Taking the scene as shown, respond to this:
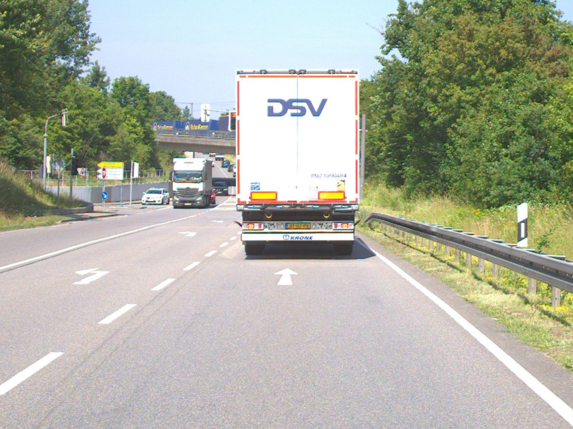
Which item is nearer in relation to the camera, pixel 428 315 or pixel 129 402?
pixel 129 402

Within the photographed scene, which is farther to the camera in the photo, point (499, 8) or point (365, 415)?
point (499, 8)

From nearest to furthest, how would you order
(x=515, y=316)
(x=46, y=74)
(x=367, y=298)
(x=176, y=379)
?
(x=176, y=379) → (x=515, y=316) → (x=367, y=298) → (x=46, y=74)

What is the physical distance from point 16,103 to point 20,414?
62347 millimetres

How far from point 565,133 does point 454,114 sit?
19.2m

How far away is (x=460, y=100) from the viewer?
242ft

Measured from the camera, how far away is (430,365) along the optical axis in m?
13.6

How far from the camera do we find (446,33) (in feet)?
248

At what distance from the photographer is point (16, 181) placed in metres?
78.1

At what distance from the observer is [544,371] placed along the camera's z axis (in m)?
13.1

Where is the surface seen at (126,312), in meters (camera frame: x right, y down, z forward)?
(-1.88, 1.15, 18.96)

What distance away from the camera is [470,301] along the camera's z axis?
2105 centimetres

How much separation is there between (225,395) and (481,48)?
58.0 m

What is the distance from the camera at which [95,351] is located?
14626mm

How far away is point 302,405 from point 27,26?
59721 mm

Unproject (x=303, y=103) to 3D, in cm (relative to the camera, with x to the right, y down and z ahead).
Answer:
(34, -224, 3284)

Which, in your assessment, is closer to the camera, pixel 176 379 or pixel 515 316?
pixel 176 379

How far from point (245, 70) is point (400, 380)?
2075 cm

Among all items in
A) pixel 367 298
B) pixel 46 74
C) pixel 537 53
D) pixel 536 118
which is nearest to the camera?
pixel 367 298

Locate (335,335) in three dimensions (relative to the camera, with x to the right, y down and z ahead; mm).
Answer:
(497, 1220, 16310)

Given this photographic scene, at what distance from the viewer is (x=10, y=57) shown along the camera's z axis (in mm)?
69958

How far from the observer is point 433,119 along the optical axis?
76326 mm

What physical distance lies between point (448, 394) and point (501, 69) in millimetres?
57150
